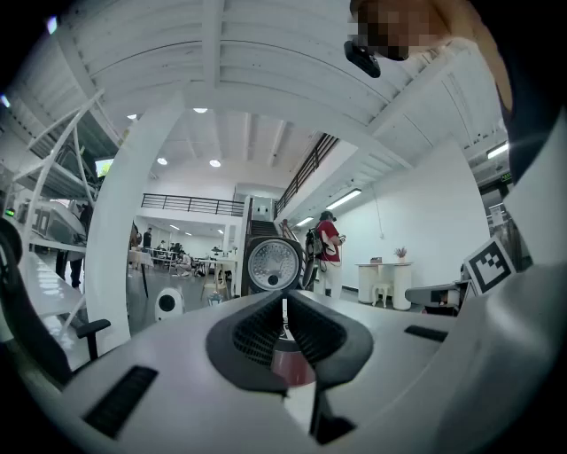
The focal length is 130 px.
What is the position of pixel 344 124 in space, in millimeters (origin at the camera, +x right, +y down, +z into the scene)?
(728, -1219, 1305)

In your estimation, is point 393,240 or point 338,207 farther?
point 338,207

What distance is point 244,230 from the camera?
262.3cm

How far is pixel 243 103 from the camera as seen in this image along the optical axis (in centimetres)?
110.6

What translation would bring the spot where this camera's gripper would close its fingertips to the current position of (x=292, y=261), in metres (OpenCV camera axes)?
(0.034, 0.114, 0.504)

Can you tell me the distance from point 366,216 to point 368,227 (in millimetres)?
265

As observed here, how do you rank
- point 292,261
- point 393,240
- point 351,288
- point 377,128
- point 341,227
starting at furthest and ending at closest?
point 341,227, point 351,288, point 393,240, point 377,128, point 292,261

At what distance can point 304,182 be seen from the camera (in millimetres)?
3540

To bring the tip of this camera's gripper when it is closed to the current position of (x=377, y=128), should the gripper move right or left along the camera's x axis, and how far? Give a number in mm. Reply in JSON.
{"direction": "right", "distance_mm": 1163}

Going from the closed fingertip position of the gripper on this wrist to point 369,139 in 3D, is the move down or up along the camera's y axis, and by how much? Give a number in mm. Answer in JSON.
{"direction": "up", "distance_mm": 1213}

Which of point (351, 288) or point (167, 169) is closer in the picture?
point (351, 288)

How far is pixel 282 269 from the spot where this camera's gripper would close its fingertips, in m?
0.511

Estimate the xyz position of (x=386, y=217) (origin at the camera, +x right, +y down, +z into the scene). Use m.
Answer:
(2.101, -0.160, 2.336)

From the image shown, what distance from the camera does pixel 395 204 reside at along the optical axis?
2.150 meters

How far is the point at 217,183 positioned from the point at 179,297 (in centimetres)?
557.1

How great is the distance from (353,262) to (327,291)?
2.889 metres

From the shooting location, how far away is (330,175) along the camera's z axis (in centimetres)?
234.0

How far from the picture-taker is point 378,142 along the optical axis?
1444 mm

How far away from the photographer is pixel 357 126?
4.455 ft

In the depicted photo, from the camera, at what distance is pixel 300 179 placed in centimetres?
400.0

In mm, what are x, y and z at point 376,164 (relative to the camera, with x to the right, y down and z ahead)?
(1804, -1184, 2152)

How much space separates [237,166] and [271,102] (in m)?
5.350

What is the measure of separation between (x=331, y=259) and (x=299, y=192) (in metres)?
2.524

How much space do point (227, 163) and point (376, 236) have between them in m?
6.475

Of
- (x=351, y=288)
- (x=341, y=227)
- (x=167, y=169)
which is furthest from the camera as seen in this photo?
(x=167, y=169)

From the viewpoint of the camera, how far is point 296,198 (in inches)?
157.91

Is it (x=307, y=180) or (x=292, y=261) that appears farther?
(x=307, y=180)
